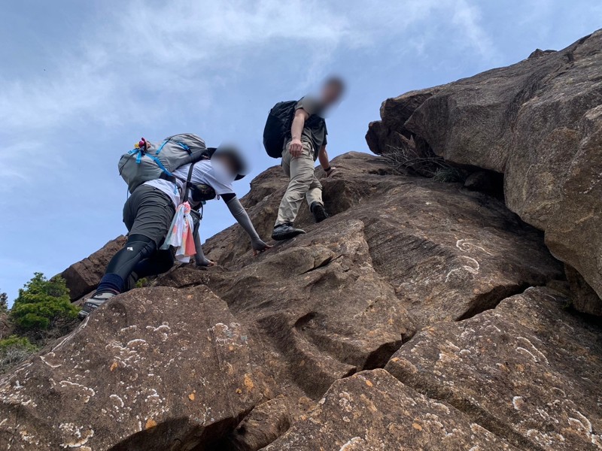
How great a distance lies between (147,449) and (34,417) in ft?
2.89

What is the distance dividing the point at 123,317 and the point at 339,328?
2.24 meters

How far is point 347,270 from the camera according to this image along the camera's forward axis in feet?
23.2

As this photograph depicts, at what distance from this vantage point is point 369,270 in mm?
7230

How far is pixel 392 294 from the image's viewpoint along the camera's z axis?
267 inches

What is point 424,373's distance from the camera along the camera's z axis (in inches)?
188

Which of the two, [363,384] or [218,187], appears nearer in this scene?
[363,384]

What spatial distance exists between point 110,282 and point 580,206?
499 cm

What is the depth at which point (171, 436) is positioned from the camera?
4.48m

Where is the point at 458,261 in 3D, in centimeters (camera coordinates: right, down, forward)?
(195, 44, 691)

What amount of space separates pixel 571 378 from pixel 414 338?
4.68 ft

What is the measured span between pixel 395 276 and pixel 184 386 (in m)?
3.43

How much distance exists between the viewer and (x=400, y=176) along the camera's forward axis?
1155 centimetres

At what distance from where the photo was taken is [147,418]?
439cm

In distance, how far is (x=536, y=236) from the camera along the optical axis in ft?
26.8

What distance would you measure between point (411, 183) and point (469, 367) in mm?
5956

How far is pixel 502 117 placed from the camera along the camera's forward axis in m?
9.12

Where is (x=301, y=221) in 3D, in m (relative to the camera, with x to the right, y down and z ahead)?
(0.01, -0.08, 10.48)

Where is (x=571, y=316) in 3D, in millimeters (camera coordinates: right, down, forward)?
(2927, 989, 6031)

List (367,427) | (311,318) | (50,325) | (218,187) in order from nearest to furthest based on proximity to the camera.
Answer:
1. (367,427)
2. (311,318)
3. (218,187)
4. (50,325)

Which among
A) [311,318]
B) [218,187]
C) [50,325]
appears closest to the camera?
[311,318]

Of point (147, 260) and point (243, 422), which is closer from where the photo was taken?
point (243, 422)

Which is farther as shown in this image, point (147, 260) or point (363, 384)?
point (147, 260)
